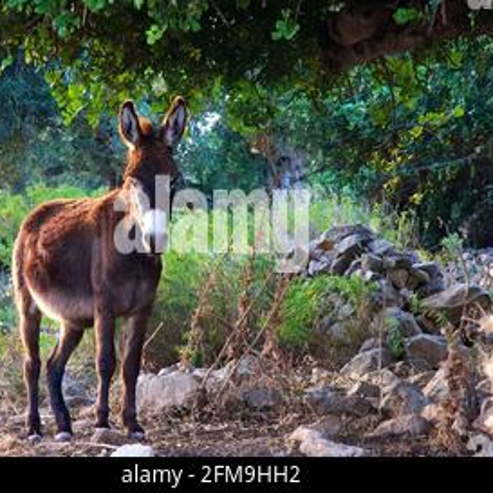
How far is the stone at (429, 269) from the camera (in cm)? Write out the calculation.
Edges: (416, 263), (442, 276)
Real span ≈ 32.9 cm
Span in the image = √((442 − 416)² + (276 − 263)²) = 29 px
Focal length ≈ 1220 px
Depth = focal length × real span / span in the image = 1220 × 32.9 / 29 = 1384.1 cm
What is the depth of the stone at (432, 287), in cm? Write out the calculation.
Edges: (416, 293), (444, 282)
Real span ≈ 34.1 cm
Span in the image = √((444 − 416)² + (293 − 282)²) = 30 px
Depth = focal length × real span / span in the image = 1220 × 34.1 / 30 = 1386.7 cm
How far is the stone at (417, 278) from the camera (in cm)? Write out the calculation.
Edges: (415, 267), (415, 290)
Real span ≈ 25.0 cm
Span in the image = 290 − 267 = 23 px
Depth = focal length × real span / span in the image = 1220 × 25.0 / 23 = 1326.1 cm
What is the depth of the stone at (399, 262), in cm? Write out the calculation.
Edges: (385, 262), (412, 263)
Real span ≈ 30.1 cm
Span in the image = √((412 − 385)² + (263 − 262)²) = 27 px
Depth = focal length × real span / span in the image = 1220 × 30.1 / 27 = 1360.1 cm
